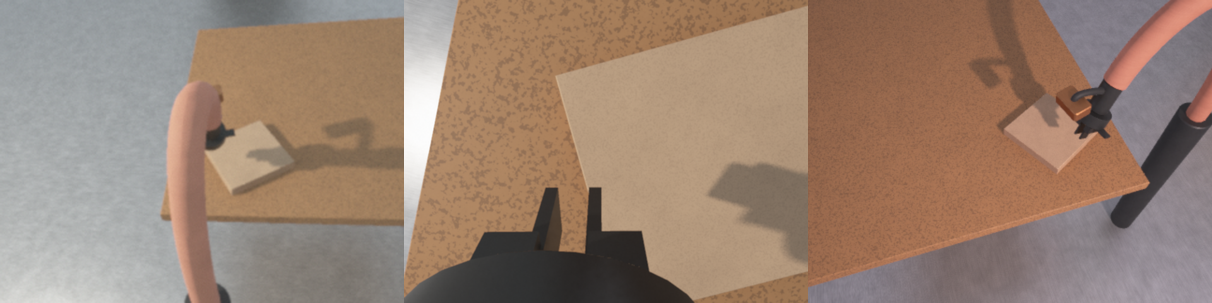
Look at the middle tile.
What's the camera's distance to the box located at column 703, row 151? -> approx. 16.3 cm
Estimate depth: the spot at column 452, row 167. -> approx. 18.8 cm
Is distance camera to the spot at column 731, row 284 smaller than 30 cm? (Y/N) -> Y
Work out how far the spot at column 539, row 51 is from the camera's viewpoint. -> approx. 18.0 cm
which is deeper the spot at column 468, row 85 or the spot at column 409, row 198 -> the spot at column 409, row 198
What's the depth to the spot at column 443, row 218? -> approx. 19.2 cm
